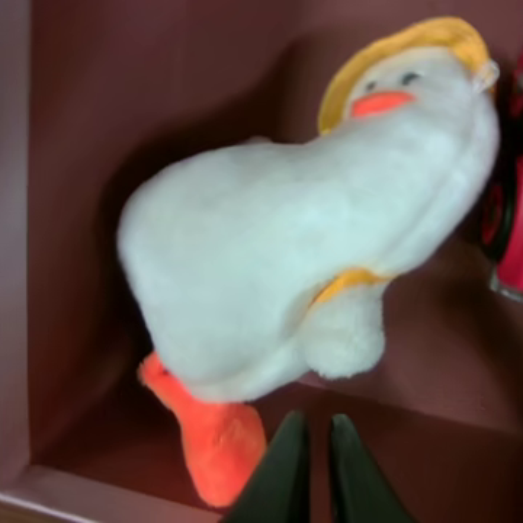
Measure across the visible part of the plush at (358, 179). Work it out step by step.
Physical span ≈ 13.6 cm
Edge pixels: (145, 382), (488, 57)
Span in pixels = √((488 − 145)² + (382 − 57)²) = 473 px
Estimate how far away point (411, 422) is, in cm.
19.4
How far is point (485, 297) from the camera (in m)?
0.18
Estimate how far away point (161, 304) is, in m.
0.13
